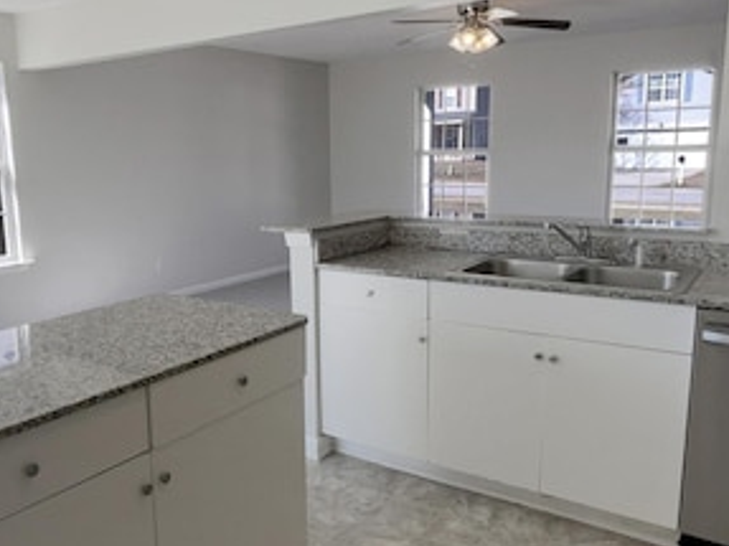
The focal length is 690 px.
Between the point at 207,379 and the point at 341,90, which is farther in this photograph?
the point at 341,90

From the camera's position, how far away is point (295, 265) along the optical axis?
10.3 ft

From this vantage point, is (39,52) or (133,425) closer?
(133,425)

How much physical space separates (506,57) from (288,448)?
5.62m

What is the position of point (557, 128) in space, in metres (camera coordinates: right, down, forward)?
(1.78, -1.37, 6.73)

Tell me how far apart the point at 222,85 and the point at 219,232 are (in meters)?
1.45

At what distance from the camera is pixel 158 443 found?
160 centimetres

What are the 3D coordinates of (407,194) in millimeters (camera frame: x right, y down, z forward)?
(434, -876, 7749)

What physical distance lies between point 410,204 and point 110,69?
3512 mm

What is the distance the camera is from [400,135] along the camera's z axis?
25.2 feet

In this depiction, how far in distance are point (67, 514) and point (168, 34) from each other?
10.4 feet

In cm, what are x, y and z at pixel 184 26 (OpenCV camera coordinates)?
(-103, -138, 379)

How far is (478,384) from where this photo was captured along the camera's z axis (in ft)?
9.09

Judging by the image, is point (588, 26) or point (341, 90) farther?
point (341, 90)

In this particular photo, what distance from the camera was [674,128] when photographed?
637 centimetres

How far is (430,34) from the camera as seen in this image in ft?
19.3

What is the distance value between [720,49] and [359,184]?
3714 mm

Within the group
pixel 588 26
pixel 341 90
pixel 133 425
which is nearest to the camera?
pixel 133 425

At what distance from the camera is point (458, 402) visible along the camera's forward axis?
2.83 m

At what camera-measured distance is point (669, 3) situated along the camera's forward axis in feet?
16.9

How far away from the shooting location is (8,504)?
1273 mm

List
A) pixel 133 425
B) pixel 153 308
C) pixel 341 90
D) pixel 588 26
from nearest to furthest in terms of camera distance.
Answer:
pixel 133 425
pixel 153 308
pixel 588 26
pixel 341 90

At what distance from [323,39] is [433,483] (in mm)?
4320
